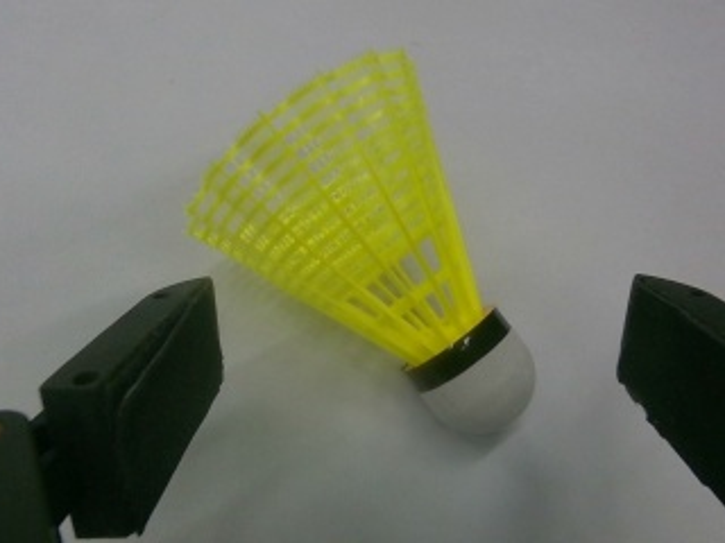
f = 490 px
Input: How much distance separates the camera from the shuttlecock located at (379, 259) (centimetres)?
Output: 10.1
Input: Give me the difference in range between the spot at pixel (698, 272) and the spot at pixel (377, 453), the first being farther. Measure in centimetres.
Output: 4.8
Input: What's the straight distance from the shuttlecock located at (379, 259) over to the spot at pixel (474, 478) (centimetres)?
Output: 5.8
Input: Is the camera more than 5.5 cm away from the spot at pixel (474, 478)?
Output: Yep.
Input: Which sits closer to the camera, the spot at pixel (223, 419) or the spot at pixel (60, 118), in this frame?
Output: spot at pixel (223, 419)
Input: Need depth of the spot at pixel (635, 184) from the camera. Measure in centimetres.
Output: 18.1
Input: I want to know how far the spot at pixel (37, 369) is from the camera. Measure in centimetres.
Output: 11.3
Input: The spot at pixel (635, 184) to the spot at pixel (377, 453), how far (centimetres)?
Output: 14.1
